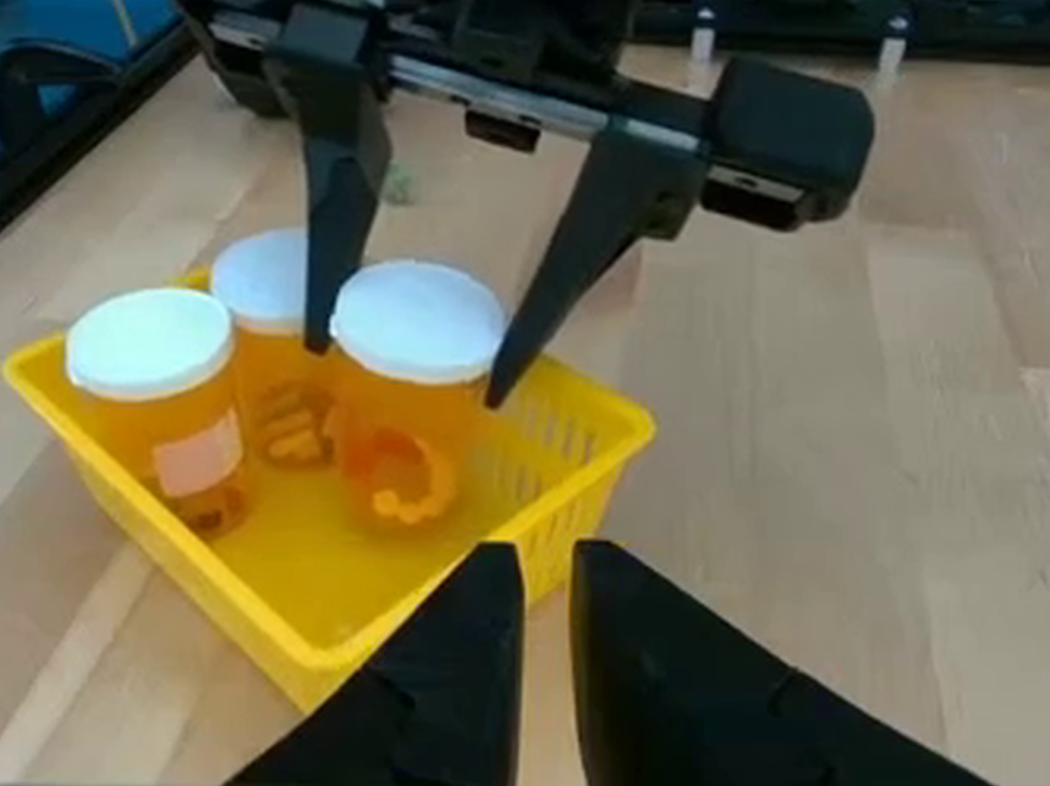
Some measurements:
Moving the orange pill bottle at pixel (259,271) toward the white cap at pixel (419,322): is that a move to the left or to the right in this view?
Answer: Right.
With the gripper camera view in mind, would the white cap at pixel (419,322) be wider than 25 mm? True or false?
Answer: True.
